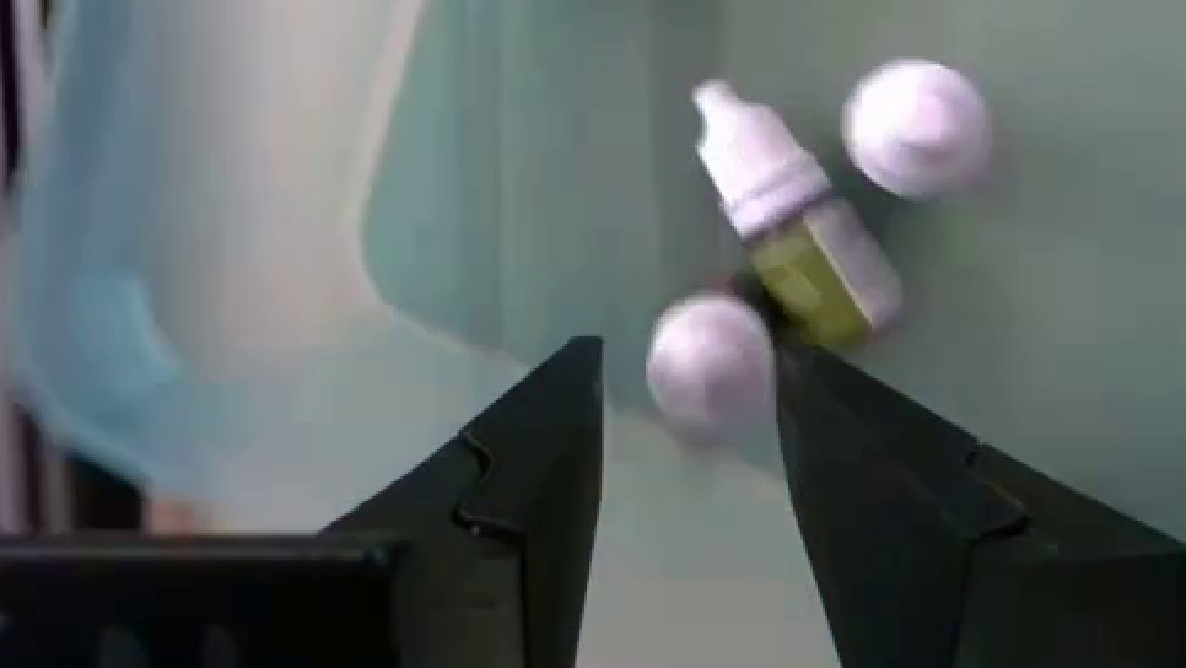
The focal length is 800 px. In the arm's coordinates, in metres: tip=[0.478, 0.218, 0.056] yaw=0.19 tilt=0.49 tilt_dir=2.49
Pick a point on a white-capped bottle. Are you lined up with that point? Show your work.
White-capped bottle: pixel (705, 359)
Where the gripper would land: (711, 378)
Error right in the image ≈ -0.002 m
Error up in the image ≈ 0.002 m
Image right, in the arm's axes = (cos(yaw), sin(yaw)) = (cos(0.19), sin(0.19)) = (0.982, 0.189)
Image up, in the arm's axes = (-sin(yaw), cos(yaw)) = (-0.189, 0.982)
Move = error right × image right + error up × image up = -0.002 × (0.982, 0.189) + 0.002 × (-0.189, 0.982) = (-0.002, 0.002) m
New position = tip + move = (0.478, 0.218) + (-0.002, 0.002) = (0.476, 0.220) m
Length of the move = √((-0.002)² + 0.002²) = 0.003 m
Lined up (within 0.02 m)? 0.003 < 0.02, so yes
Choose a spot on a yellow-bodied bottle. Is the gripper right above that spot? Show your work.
Yellow-bodied bottle: pixel (806, 234)
Where the gripper would land: (711, 378)
Error right in the image ≈ 0.011 m
Error up in the image ≈ 0.020 m
Image right, in the arm's axes = (cos(yaw), sin(yaw)) = (cos(0.19), sin(0.19)) = (0.982, 0.189)
Image up, in the arm's axes = (-sin(yaw), cos(yaw)) = (-0.189, 0.982)
Move = error right × image right + error up × image up = 0.011 × (0.982, 0.189) + 0.020 × (-0.189, 0.982) = (0.007, 0.022) m
New position = tip + move = (0.478, 0.218) + (0.007, 0.022) = (0.485, 0.240) m
Length of the move = √(0.007² + 0.022²) = 0.023 m
Lined up (within 0.02 m)? 0.023 ≥ 0.02, so no
